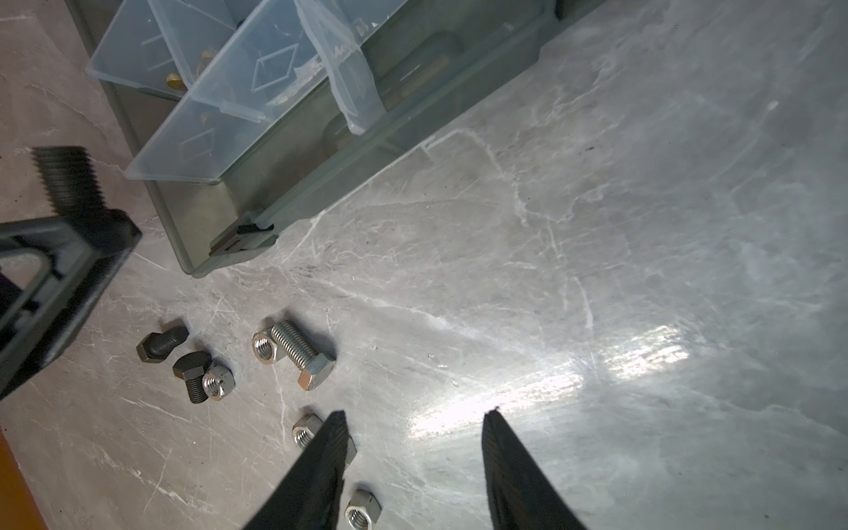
**Question:** If you guide a person sharing the camera's view toward the black hex-headed screw at 192,365 by clock directions, with 12 straight ahead, is it closer to 3 o'clock or 9 o'clock?
**Answer:** 9 o'clock

**Question:** Someone sees this photo reflected in a mirror. Which half, right or left, should they look at to find the long silver bolt at 281,337?
**Answer:** right

**Question:** Should a hand pushing the black hex-headed screw at 192,365 toward the gripper rest on its right side, camera's view?
**Answer:** no

